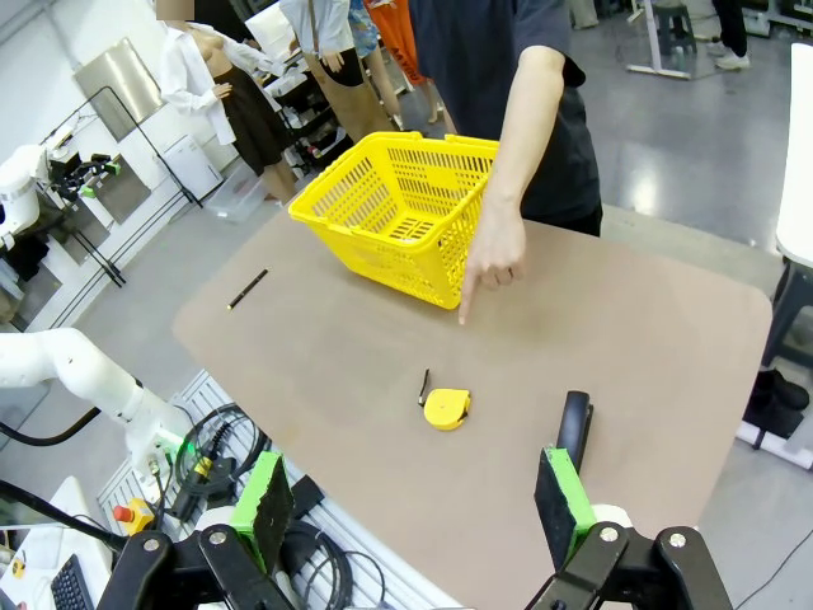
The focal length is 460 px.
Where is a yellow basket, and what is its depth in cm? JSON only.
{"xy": [400, 210], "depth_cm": 97.5}
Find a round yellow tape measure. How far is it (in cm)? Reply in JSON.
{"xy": [445, 407], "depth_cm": 63.4}
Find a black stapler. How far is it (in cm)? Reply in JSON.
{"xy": [574, 431], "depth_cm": 51.2}
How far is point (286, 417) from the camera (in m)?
0.761
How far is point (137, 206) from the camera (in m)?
3.877
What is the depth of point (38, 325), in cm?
344.0
